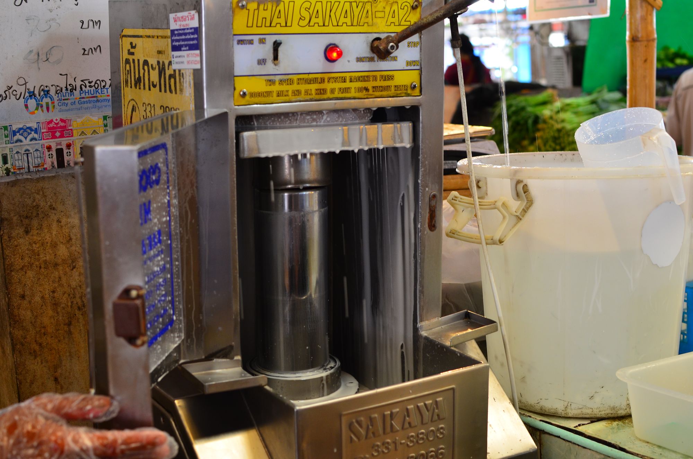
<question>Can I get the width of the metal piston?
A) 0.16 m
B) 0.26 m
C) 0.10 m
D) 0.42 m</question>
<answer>C) 0.10 m</answer>
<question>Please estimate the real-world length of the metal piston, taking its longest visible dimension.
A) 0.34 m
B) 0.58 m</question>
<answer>A) 0.34 m</answer>
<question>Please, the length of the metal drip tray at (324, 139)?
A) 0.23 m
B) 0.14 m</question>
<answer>A) 0.23 m</answer>
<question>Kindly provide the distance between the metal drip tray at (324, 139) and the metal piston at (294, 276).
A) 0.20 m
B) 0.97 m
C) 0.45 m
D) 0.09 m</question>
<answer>A) 0.20 m</answer>
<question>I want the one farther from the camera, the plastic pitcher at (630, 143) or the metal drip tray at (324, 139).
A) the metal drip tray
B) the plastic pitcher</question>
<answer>B) the plastic pitcher</answer>
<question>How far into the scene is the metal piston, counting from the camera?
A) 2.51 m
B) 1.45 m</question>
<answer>B) 1.45 m</answer>
